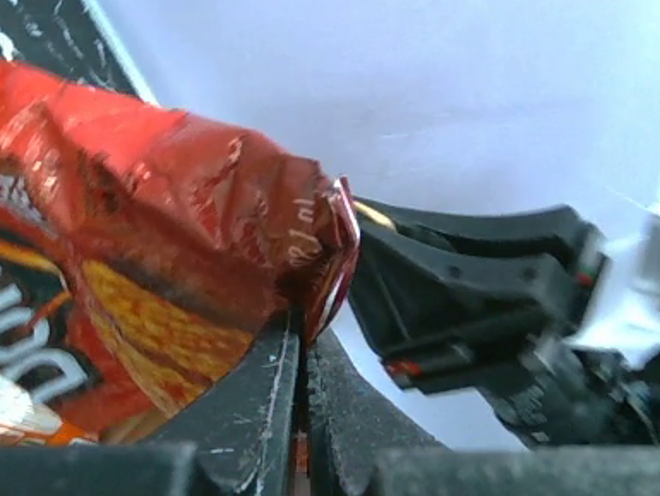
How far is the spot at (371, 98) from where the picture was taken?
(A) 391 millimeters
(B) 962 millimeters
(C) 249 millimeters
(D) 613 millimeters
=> (D) 613 millimeters
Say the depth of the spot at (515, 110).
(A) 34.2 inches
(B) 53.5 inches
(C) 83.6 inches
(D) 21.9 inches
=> (D) 21.9 inches
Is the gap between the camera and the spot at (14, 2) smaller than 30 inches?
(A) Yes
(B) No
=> (A) Yes
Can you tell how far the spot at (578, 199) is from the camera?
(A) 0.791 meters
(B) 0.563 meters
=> (B) 0.563 meters
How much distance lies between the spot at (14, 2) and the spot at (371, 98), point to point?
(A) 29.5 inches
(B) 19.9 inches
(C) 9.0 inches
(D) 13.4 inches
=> (D) 13.4 inches
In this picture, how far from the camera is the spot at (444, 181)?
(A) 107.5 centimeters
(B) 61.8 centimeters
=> (B) 61.8 centimeters
